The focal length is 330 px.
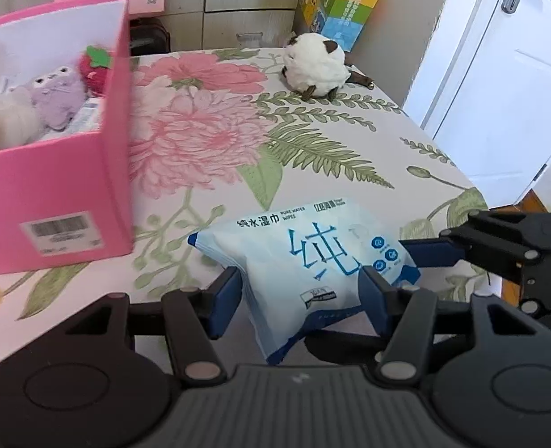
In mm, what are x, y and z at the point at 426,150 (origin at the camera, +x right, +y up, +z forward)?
(177, 84, 356)

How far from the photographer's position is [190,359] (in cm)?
6.5

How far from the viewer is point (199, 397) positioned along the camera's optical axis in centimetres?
5.3

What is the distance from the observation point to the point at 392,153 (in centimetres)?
34.0

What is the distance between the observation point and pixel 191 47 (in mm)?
1006

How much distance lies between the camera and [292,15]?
105.1 centimetres

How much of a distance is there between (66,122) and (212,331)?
29.2cm

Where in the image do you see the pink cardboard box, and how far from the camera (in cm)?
(40, 198), 15.1 cm

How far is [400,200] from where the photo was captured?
296 mm

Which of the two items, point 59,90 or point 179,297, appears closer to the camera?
point 179,297

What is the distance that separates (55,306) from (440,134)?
895 mm

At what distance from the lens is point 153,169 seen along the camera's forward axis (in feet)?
0.908

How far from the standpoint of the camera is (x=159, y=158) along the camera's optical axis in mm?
286

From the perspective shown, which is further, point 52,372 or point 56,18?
point 56,18

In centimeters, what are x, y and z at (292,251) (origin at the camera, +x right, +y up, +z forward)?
(0.8, -1.3, 16.6)

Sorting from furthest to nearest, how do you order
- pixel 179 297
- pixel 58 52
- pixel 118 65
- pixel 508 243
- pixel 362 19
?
pixel 362 19
pixel 58 52
pixel 118 65
pixel 508 243
pixel 179 297

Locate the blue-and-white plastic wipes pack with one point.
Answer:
[308, 260]

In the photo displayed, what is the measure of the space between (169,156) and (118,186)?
108 millimetres

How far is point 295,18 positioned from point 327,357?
4.010 ft
